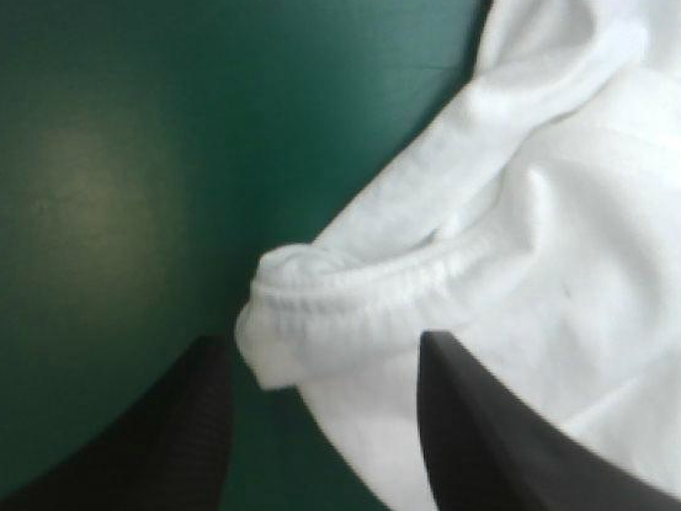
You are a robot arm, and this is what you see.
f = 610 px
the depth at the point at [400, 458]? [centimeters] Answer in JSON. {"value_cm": 18.1}
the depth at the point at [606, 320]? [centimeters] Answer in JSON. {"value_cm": 16.7}
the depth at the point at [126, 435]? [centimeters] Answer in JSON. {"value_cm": 8.3}
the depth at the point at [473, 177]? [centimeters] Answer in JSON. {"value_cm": 16.3}
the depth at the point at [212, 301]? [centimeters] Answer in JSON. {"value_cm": 18.0}
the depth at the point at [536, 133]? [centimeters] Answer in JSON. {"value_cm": 15.9}
